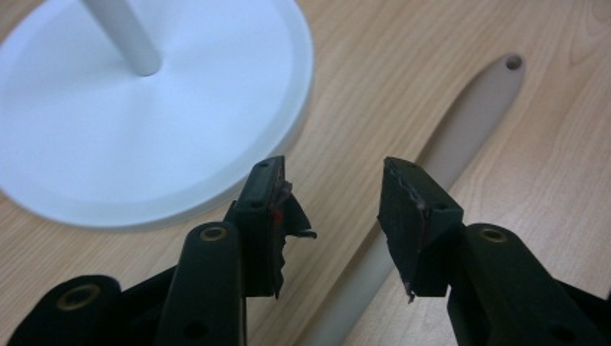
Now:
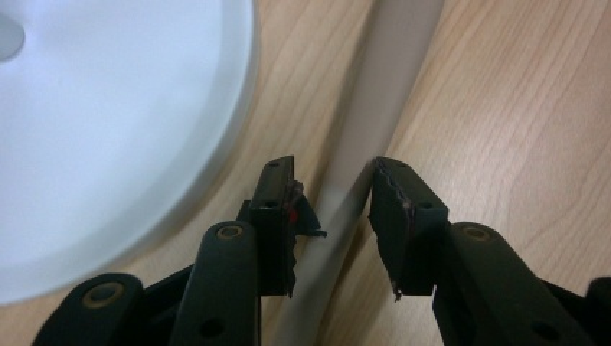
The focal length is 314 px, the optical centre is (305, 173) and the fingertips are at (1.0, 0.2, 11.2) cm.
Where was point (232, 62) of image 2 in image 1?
[297, 86]
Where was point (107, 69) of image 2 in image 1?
[211, 85]
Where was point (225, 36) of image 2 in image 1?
[293, 70]
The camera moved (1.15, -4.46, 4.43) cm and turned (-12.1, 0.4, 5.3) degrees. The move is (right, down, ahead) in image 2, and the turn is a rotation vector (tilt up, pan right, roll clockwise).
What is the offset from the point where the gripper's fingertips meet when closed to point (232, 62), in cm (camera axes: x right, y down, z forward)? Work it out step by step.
Same point in image 1: (297, 86)
Lens distortion: small
Without the rotation = (297, 86) rotated by (12.1, -0.4, -5.3) degrees = (282, 10)
Parallax in y = 10 - 62 = -52 px
Pixels from centre = 10 - 173 = -163 px
Depth = (focal length × move down - pixels from centre × move ahead) / parallax = (314 × (-4.46) - (-163) × 4.43) / (-52) = (-1400.44 - (-722.09)) / (-52) = -678.35 / (-52) = 13.0 cm
Right of the camera = (x - centre x) × depth / focal length = (232 - 305) × 13.0 / 314 = -3.0 cm
Down from the camera = (y - centre y) × depth / focal length = (62 - 173) × 13.0 / 314 = -4.6 cm
Offset = (right, down, depth) - fingertips = (-3.0, -4.6, 13.0) - (1.0, 0.2, 11.2) = (-4.0, -4.8, 1.8) cm
Between the fingers? no
